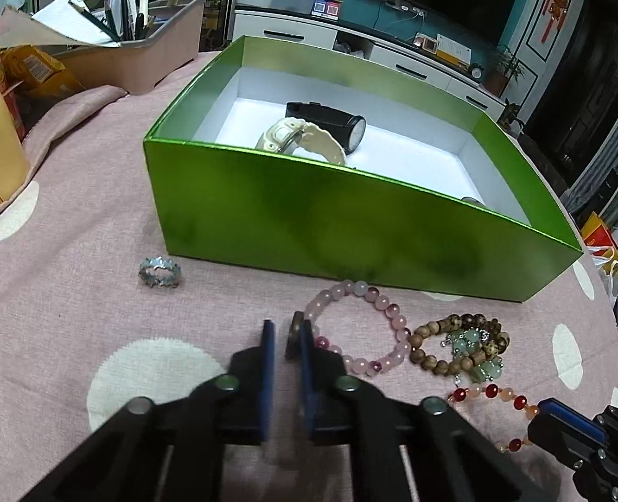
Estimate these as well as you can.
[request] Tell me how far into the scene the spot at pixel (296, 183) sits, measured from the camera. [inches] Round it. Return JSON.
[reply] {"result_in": 4}
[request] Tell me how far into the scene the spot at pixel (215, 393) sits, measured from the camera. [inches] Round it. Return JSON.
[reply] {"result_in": 3}
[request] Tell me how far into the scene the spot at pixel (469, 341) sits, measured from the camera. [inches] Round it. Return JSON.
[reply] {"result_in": 6}
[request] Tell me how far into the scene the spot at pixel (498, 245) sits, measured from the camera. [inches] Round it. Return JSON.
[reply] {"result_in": 5}
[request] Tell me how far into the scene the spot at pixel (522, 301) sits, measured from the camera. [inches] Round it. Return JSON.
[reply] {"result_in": 7}
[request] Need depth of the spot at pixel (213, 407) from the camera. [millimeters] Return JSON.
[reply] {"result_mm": 64}
